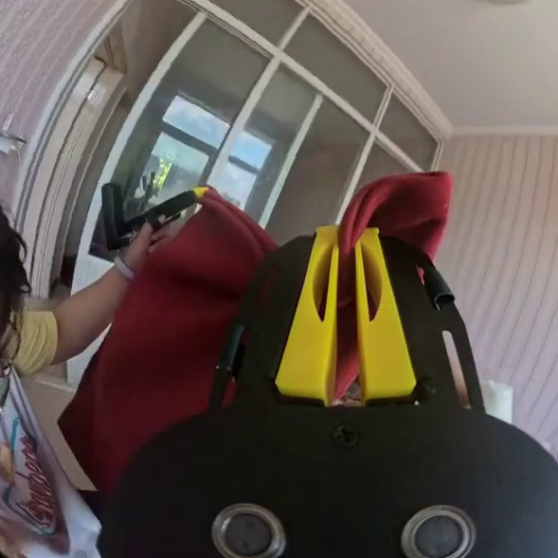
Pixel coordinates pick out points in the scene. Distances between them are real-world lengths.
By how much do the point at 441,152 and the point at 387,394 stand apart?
3565 mm

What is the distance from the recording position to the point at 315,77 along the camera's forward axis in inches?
72.76

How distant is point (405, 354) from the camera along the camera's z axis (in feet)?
0.21

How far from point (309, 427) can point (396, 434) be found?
0.02m

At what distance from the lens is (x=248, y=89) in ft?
5.71

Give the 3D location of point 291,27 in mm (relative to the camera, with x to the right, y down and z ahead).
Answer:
(-32, -2025, 1573)

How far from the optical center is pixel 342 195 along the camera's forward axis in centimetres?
244.3

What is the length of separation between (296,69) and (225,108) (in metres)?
0.68

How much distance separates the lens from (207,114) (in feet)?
5.69

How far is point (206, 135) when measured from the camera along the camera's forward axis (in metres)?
1.80

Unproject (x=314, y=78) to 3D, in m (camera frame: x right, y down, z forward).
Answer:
(0.218, -1.693, 1.841)

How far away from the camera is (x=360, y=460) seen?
0.149 feet

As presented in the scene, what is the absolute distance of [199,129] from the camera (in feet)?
5.79

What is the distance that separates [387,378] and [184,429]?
0.05 meters

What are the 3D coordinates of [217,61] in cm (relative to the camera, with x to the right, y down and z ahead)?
(-56.3, -155.5, 156.1)

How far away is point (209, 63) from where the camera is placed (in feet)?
5.11
